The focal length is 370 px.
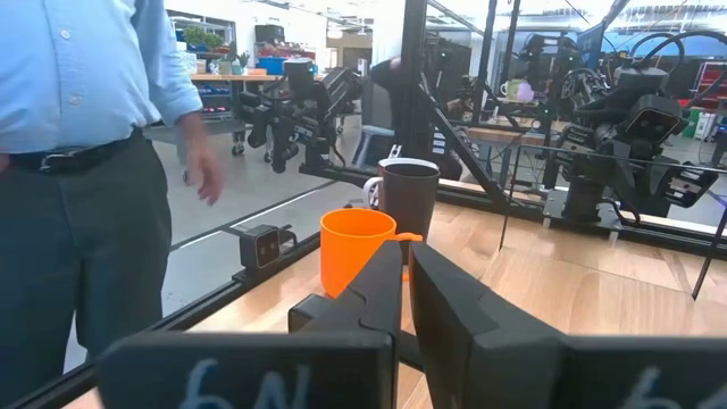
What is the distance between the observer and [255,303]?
0.419 meters

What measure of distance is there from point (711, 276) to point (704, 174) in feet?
0.580

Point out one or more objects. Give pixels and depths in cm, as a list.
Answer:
- black mug (410,199): 49.7 cm
- person (92,170): 56.7 cm
- orange mug (354,250): 40.2 cm

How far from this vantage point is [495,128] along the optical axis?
82.14 inches

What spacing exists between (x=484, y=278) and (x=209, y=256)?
2.086 m

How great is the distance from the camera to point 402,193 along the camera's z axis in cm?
49.7

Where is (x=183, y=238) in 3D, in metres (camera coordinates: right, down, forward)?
(-1.175, 0.215, 2.411)

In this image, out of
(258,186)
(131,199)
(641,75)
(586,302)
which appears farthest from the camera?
(258,186)

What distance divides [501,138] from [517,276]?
164.6 centimetres

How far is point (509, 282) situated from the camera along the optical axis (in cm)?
41.6

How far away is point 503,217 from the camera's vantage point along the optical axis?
74.8cm

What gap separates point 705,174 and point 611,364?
612 millimetres

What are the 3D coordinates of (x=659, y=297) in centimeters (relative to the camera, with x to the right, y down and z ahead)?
(31.4, 9.8, 39.2)

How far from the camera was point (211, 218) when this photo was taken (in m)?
2.735

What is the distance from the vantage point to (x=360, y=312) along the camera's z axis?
0.218ft

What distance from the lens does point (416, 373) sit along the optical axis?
0.295 m

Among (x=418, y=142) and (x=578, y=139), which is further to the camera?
(x=418, y=142)
